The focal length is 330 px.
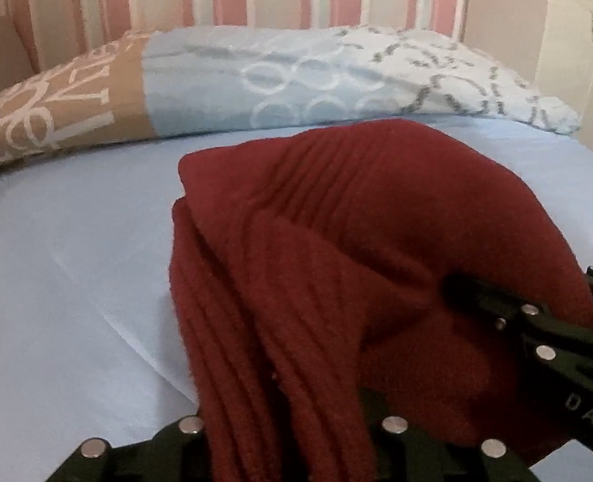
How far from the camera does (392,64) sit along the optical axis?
0.687 m

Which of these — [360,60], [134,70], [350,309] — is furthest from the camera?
[360,60]

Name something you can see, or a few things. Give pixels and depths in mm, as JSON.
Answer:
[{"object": "dark red ribbed knit garment", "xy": [344, 256], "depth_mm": 125}, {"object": "light blue bed sheet", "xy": [21, 310], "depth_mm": 288}]

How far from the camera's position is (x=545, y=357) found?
0.073m

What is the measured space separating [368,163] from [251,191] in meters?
0.055

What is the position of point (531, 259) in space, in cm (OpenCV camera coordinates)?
(10.2, 0.5, 11.7)

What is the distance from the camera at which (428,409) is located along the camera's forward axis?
102mm

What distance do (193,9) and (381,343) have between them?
5.288 feet

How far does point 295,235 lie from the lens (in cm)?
12.5

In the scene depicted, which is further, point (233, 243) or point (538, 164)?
point (538, 164)

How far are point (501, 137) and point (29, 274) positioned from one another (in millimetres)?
961

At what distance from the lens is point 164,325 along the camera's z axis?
0.287 metres

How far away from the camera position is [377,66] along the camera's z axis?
0.651 meters

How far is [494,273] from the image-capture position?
124mm

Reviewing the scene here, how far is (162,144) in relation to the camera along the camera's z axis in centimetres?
59.9

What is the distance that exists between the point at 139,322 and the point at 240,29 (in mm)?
885

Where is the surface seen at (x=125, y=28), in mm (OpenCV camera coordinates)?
(-774, -1014, 1162)

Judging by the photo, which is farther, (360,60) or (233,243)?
(360,60)
